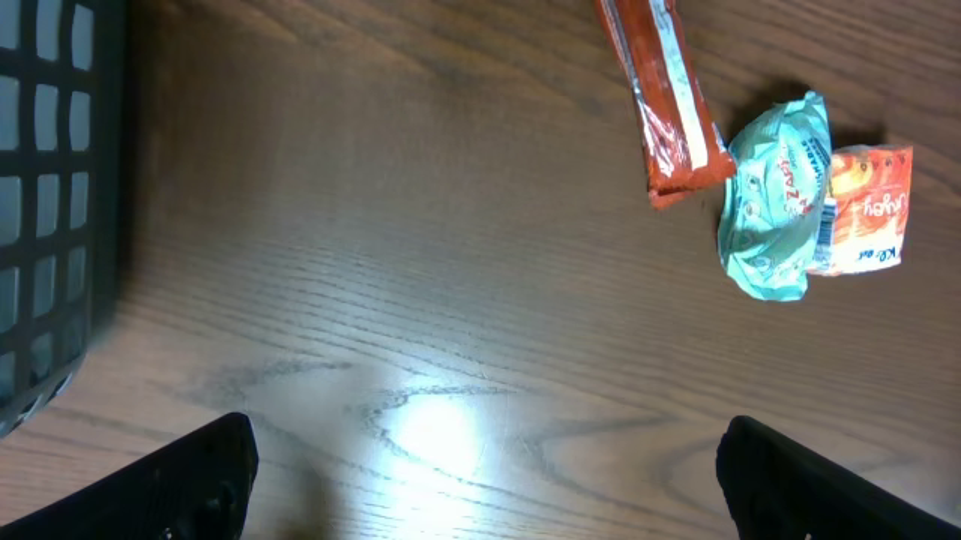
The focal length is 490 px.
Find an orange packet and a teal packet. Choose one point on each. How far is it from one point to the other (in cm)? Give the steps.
Orange packet: pixel (870, 212), depth ≈ 27.7 cm
Teal packet: pixel (769, 197), depth ≈ 27.1 cm
Gap in the image plane ≈ 6.2 cm
Depth gap = 27.7 − 27.1 = 0.6 cm
Distance = √(gap in the image plane² + depth gap²) = √(6.2² + 0.6²) = 6.2 cm
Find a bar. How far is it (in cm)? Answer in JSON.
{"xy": [661, 105], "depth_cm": 26.7}
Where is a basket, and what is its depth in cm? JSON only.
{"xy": [45, 197], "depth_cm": 20.4}
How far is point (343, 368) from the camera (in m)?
0.314
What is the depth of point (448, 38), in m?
0.275
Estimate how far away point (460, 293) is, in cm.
30.8
